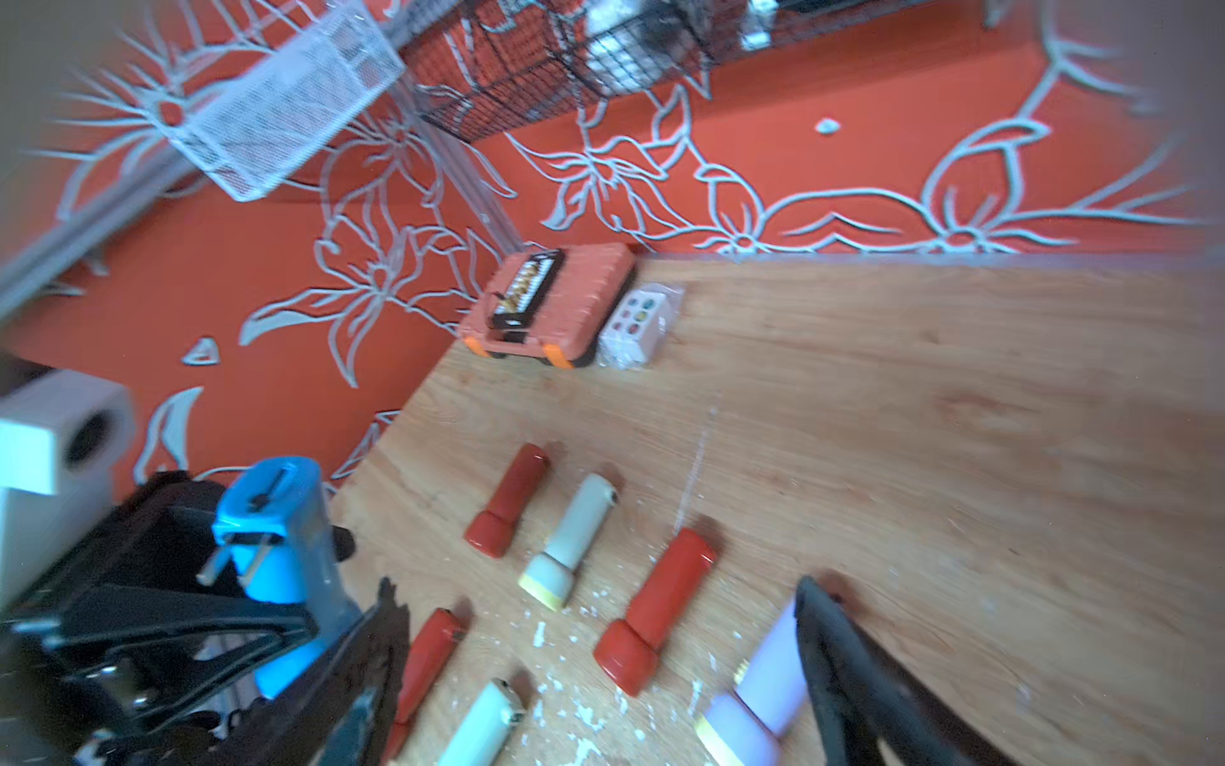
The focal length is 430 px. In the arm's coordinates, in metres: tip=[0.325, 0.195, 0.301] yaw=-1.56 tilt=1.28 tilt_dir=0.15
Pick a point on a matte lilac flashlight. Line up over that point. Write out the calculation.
Matte lilac flashlight: at (746, 719)
Where the gripper would land: (798, 761)
Offset right in the image ≈ -0.021 m
Offset up in the image ≈ 0.016 m
Image right, in the arm's axes = (cos(yaw), sin(yaw)) = (cos(-1.56), sin(-1.56)) = (0.011, -1.000)
Image up, in the arm's axes = (-sin(yaw), cos(yaw)) = (1.000, 0.011)
Move = offset right × image right + offset up × image up = -0.021 × (0.011, -1.000) + 0.016 × (1.000, 0.011) = (0.016, 0.021) m
Target = tip + move = (0.325, 0.195) + (0.016, 0.021) = (0.341, 0.216) m
Distance to move = √(0.016² + 0.021²) = 0.026 m
Lined up before the move (within 0.02 m)? 0.026 ≥ 0.02, so no
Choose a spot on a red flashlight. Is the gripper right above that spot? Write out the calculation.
Red flashlight: at (631, 642)
Where the gripper would land: (798, 761)
Offset right in the image ≈ -0.097 m
Offset up in the image ≈ 0.066 m
Image right, in the arm's axes = (cos(yaw), sin(yaw)) = (cos(-1.56), sin(-1.56)) = (0.011, -1.000)
Image up, in the arm's axes = (-sin(yaw), cos(yaw)) = (1.000, 0.011)
Move = offset right × image right + offset up × image up = -0.097 × (0.011, -1.000) + 0.066 × (1.000, 0.011) = (0.065, 0.098) m
Target = tip + move = (0.325, 0.195) + (0.065, 0.098) = (0.390, 0.293) m
Distance to move = √(0.065² + 0.098²) = 0.118 m
Lined up (within 0.02 m)? 0.118 ≥ 0.02, so no
